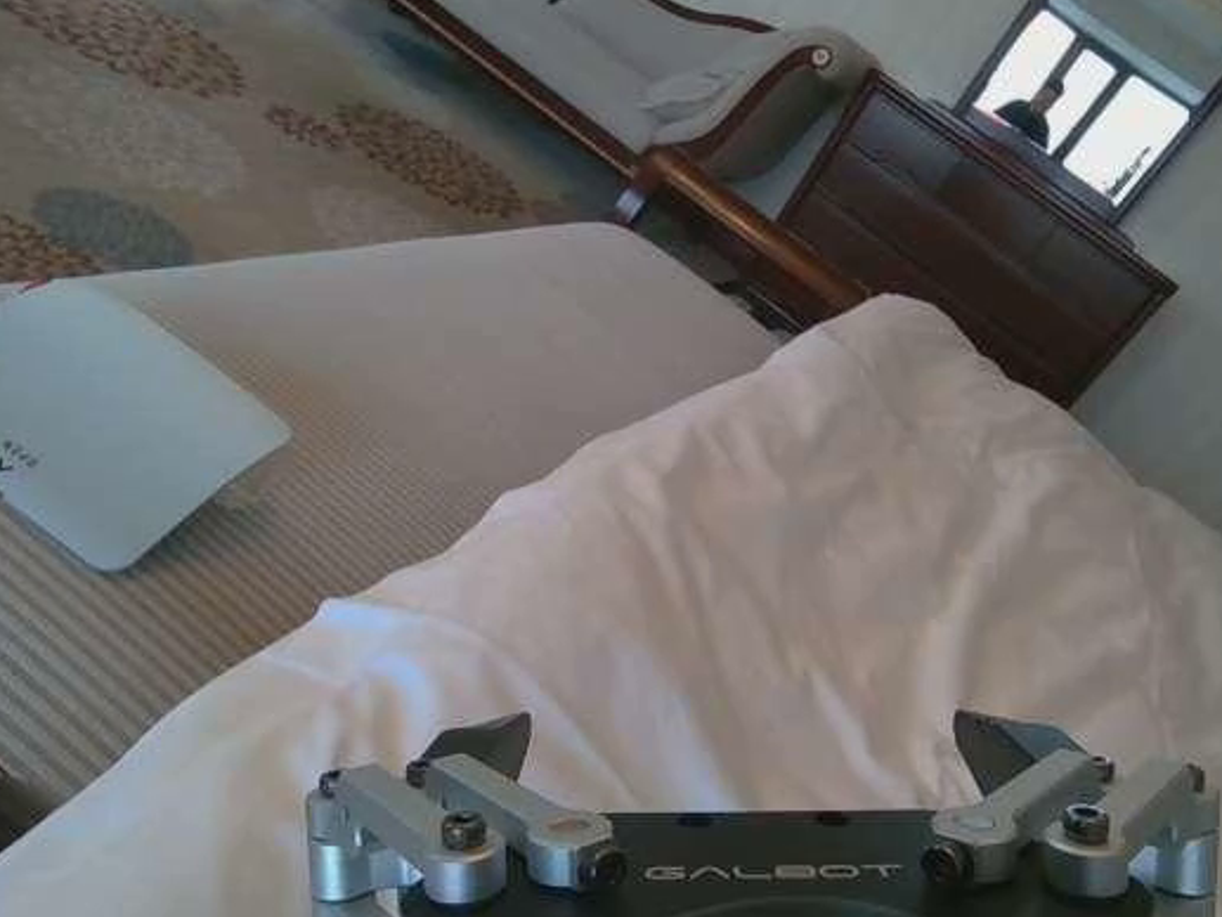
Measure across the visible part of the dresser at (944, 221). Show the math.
Real span ≈ 108.5 cm
Endpoints: (825, 147), (1128, 336)
Span in pixels = √((1128 - 825)² + (336 - 147)²) = 357 px
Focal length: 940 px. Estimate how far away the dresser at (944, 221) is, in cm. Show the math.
Depth = focal length × real span / span in pixels = 940 × 108.5 / 357 = 285.7 cm
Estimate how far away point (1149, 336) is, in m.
3.158
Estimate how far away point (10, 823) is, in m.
0.305
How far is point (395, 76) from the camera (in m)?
2.963
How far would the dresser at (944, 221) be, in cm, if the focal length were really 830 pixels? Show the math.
Depth = focal length × real span / span in pixels = 830 × 108.5 / 357 = 252.3 cm
